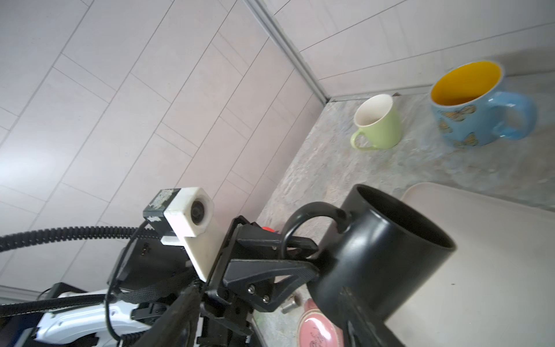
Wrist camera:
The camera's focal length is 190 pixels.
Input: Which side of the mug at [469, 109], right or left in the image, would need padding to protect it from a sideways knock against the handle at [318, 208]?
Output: Left
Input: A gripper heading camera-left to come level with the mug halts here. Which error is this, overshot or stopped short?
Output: Overshot
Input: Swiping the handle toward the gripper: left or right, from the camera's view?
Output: Left
